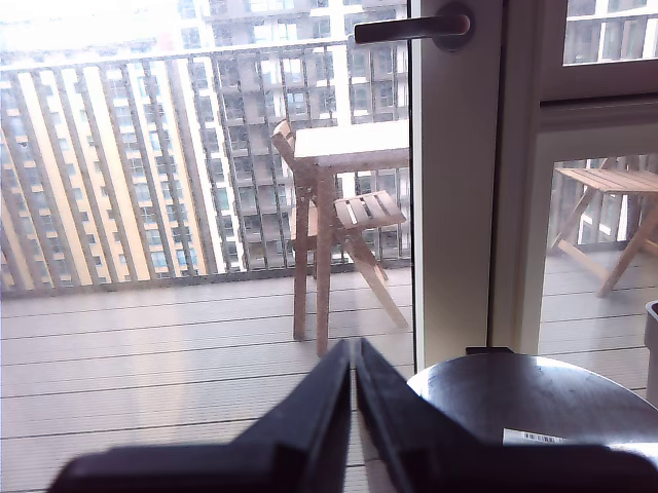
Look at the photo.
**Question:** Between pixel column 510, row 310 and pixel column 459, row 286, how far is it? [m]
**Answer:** approximately 0.095m

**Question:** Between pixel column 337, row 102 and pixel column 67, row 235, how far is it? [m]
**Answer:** approximately 0.478m

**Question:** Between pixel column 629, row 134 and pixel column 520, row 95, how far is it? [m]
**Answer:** approximately 0.167m

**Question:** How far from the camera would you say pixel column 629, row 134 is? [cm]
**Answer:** approximately 63.5cm

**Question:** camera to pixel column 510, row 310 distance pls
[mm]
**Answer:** approximately 725mm

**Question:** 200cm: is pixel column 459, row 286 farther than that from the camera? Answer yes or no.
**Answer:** no

